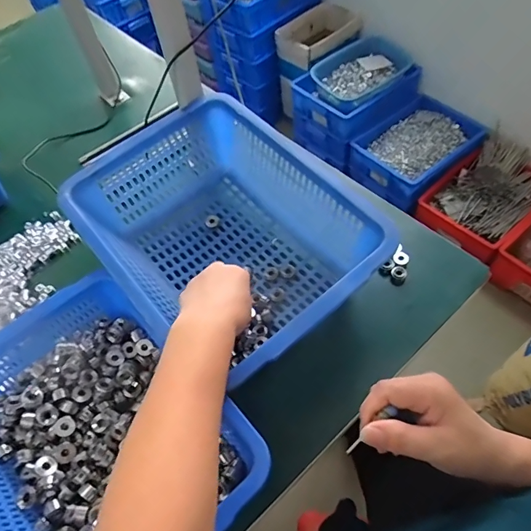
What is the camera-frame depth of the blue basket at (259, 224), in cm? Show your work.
Edge pixels: (144, 129), (311, 328)
True span across the line of sight ~ 33.2 cm
Span in pixels = sqrt((311 - 144)**2 + (328 - 129)**2) = 260 px
Focal length ~ 410 px
Distance from the camera = focal length * true span / span in pixels = 410 * 33.2 / 260 = 52.4 cm
